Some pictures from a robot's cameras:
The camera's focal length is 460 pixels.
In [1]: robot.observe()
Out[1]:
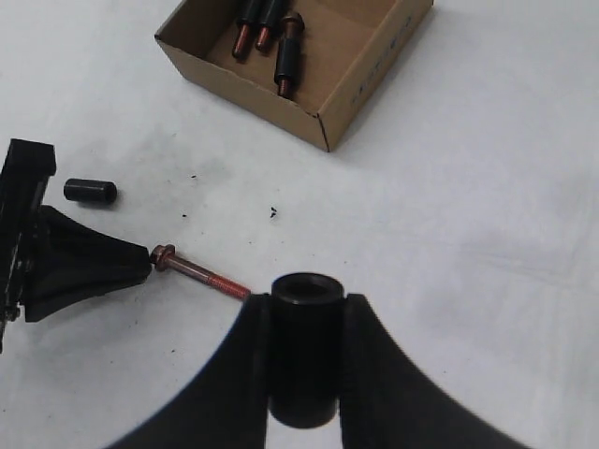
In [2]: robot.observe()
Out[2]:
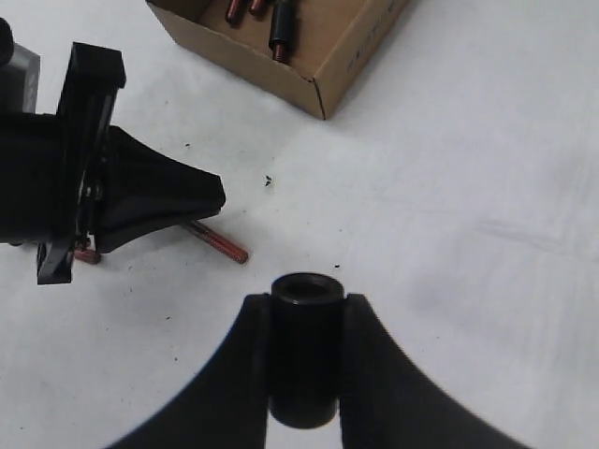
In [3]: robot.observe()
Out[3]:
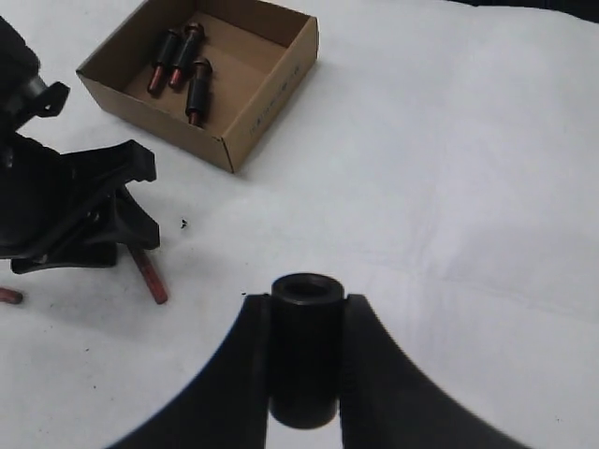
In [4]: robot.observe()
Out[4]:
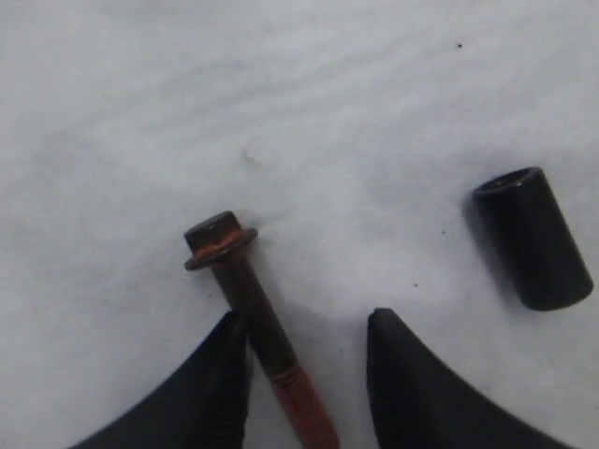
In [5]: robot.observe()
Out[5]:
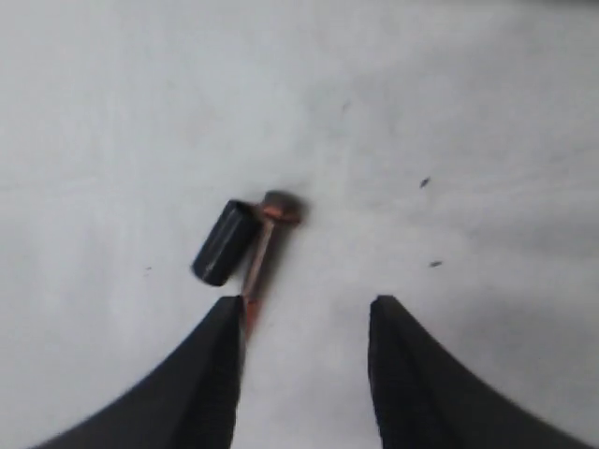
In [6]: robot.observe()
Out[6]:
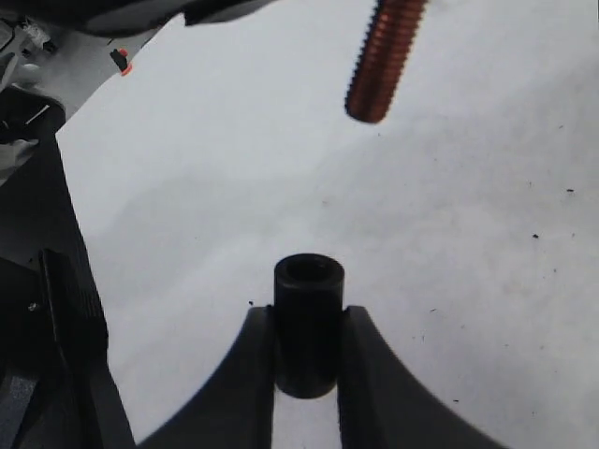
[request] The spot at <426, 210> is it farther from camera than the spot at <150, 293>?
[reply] No
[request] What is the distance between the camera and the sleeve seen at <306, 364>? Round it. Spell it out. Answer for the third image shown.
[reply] Eleven centimetres
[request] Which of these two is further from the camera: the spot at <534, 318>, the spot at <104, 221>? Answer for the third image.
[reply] The spot at <534, 318>
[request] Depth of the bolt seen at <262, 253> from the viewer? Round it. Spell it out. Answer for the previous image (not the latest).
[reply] Twenty centimetres
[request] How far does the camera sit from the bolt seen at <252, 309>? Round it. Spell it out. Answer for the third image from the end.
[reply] Twelve centimetres
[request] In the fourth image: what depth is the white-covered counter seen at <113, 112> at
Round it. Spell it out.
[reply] Thirteen centimetres
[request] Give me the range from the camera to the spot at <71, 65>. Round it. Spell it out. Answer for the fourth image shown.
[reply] Twelve centimetres
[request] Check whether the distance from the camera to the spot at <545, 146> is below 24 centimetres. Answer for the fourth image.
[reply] Yes
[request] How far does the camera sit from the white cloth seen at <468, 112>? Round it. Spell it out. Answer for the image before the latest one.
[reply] Seventeen centimetres
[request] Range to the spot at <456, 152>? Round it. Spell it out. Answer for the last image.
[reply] Thirty centimetres
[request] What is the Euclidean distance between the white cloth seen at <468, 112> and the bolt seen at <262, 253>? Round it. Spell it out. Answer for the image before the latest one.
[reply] Ten centimetres
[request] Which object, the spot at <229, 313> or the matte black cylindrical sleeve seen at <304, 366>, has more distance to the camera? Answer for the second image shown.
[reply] The spot at <229, 313>
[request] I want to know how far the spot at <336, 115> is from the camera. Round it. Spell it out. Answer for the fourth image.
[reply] Thirteen centimetres
